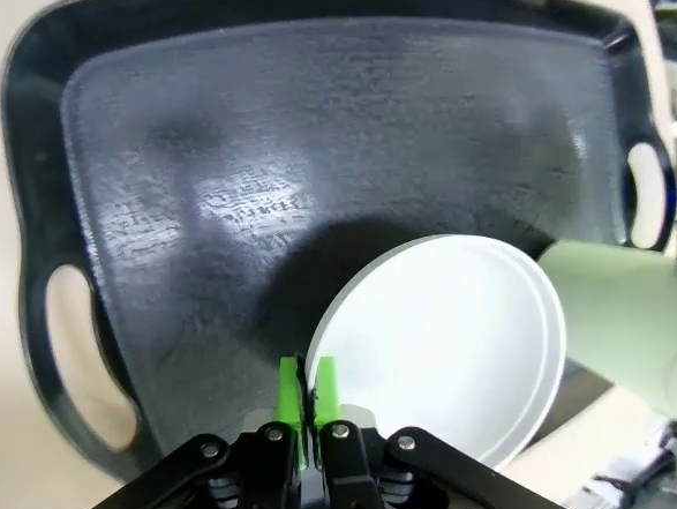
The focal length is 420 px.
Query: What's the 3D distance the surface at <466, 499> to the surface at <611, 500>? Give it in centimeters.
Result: 210.7
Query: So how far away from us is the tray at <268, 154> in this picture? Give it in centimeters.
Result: 17.6
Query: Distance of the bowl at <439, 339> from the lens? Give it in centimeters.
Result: 18.7
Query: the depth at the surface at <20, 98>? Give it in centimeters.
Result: 11.6
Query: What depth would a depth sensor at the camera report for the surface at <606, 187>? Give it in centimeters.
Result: 26.3
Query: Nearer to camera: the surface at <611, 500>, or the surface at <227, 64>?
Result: surface at <227, 64>
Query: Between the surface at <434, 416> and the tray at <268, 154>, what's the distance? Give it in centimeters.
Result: 14.3
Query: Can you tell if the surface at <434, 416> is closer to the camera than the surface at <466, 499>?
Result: No
